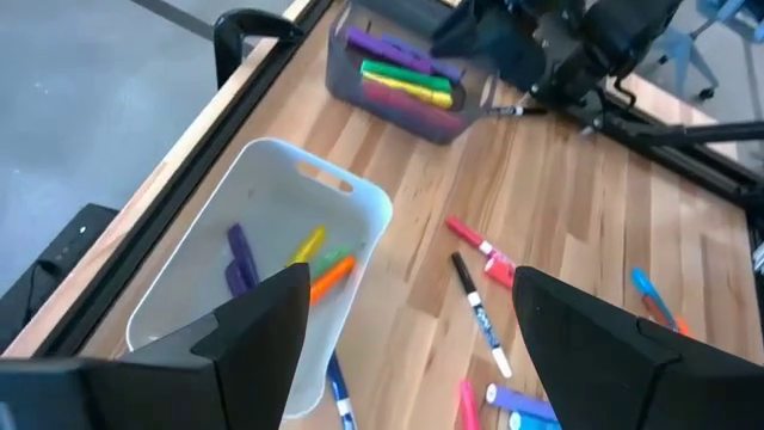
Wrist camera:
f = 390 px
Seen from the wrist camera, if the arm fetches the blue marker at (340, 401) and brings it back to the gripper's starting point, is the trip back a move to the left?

No

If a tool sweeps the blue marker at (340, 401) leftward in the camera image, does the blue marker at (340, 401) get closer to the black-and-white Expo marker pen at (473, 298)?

No

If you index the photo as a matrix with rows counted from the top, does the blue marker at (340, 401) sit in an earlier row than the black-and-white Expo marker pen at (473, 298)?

No

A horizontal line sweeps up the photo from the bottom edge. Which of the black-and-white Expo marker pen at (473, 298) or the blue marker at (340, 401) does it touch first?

The blue marker

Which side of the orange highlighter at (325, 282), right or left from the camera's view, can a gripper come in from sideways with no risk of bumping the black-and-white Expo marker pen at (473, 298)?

Left

